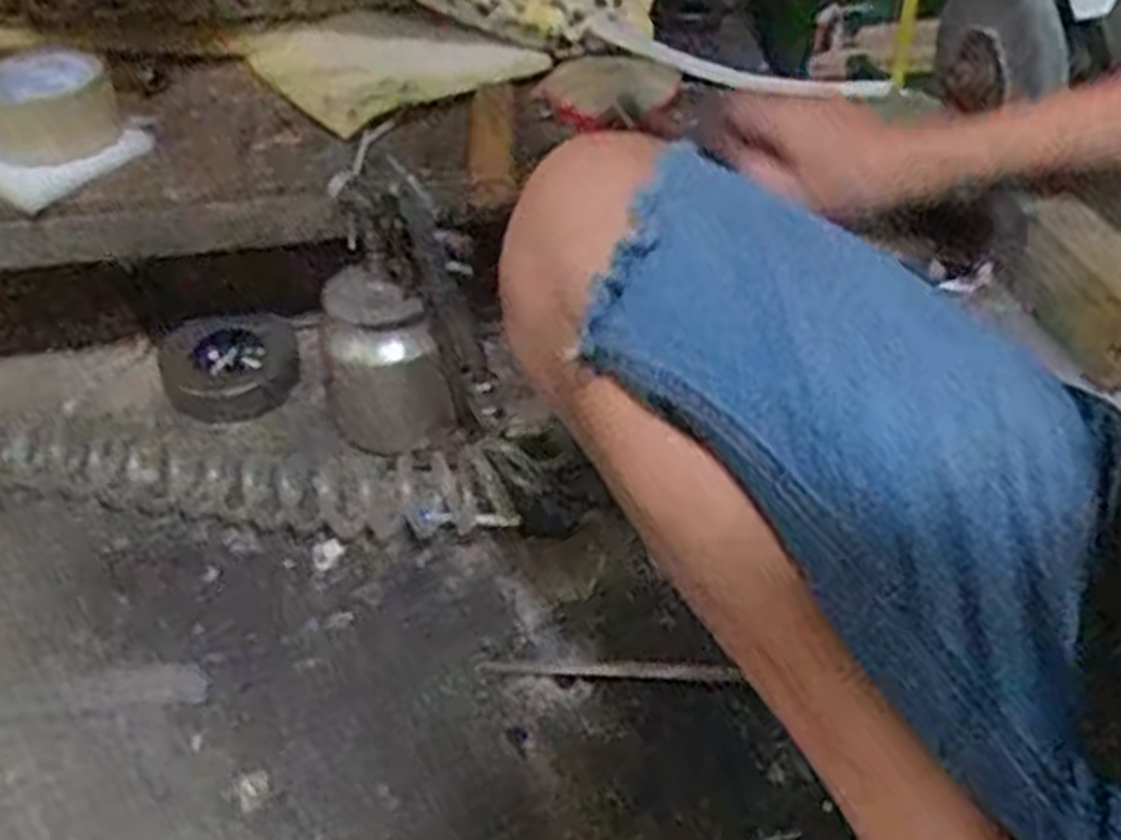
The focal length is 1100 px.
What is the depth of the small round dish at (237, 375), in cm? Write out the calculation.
Opposite edges: (158, 365), (300, 365)
True size ≈ 11.5 cm
Apparent size = 300 − 158 = 142 px
Distance = focal length × true size ÷ apparent size = 1100 × 11.5 ÷ 142 = 89.1 cm
